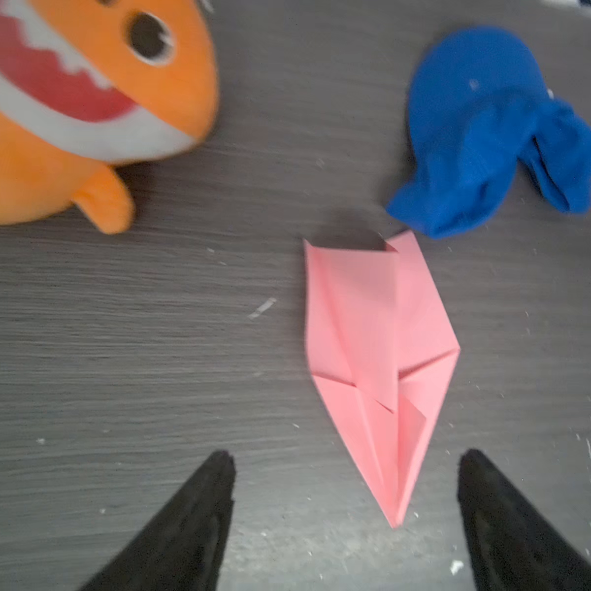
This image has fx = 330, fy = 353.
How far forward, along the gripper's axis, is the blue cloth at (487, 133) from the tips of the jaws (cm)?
I'd say 20.7 cm.
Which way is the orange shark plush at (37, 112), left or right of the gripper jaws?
I'd say left.
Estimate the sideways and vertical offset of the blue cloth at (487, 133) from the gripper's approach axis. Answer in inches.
The alignment correction needed for the blue cloth at (487, 133) in the gripper's frame is 4.5 in right and 2.8 in up.
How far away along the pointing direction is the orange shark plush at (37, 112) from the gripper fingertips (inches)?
The orange shark plush at (37, 112) is 5.3 in ahead.
